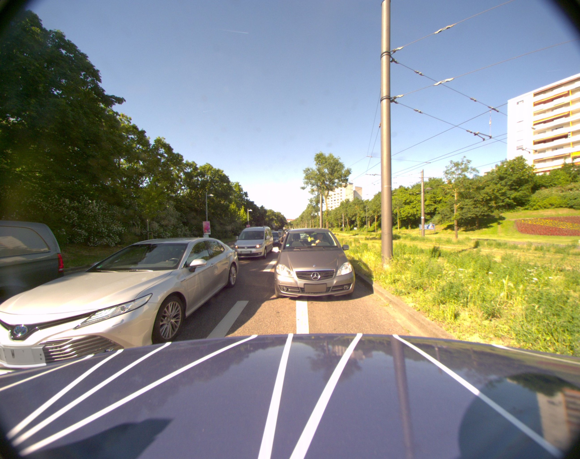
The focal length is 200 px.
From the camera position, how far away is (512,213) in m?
35.8

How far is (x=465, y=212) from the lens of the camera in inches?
1270

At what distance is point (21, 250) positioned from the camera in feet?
11.3

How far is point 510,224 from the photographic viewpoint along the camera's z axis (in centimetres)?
3260

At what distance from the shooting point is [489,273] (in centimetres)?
516

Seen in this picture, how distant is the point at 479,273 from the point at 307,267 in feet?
15.5

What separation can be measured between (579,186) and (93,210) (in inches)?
2469

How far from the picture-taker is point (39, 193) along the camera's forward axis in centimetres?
1336

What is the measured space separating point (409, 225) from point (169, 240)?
51.2m

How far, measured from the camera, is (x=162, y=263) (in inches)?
178

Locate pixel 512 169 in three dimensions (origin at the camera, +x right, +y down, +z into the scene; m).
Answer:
(37.84, -10.61, 34.77)

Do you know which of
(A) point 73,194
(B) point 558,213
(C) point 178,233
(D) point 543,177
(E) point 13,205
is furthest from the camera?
(D) point 543,177

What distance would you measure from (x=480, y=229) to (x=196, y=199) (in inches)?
1864

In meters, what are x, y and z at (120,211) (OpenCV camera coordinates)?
(-14.66, -1.72, 17.46)

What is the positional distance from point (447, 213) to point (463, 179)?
871 inches

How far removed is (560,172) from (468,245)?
41705 millimetres

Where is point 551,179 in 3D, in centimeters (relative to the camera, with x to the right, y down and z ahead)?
(4568, -909, 3577)

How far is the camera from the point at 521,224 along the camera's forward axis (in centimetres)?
3129

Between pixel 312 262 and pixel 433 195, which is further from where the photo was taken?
pixel 433 195

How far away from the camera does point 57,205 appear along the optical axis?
42.0 feet

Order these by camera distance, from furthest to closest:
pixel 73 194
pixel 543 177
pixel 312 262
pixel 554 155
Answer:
pixel 554 155 → pixel 543 177 → pixel 73 194 → pixel 312 262

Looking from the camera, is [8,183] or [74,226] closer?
[8,183]

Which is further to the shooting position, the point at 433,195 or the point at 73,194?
the point at 433,195
